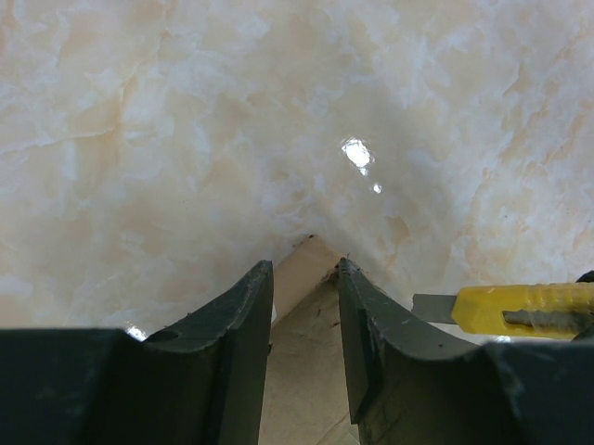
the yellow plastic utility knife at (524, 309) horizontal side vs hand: right
